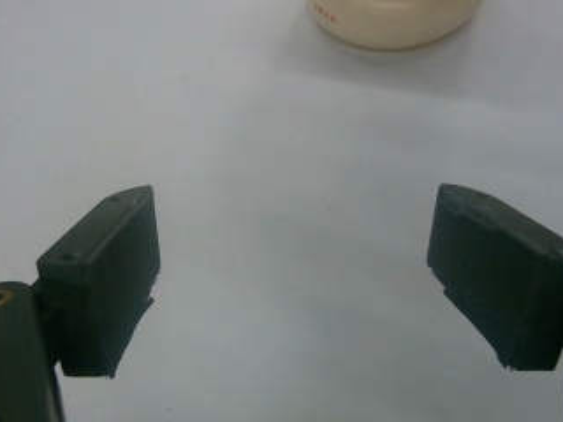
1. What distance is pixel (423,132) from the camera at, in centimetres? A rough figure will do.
19
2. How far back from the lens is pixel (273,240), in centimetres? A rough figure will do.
18
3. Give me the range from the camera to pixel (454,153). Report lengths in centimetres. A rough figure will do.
18
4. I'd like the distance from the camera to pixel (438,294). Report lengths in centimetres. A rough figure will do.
16
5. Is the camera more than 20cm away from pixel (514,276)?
No.
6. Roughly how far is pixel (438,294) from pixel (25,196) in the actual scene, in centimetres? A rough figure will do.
22
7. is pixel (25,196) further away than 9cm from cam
Yes.
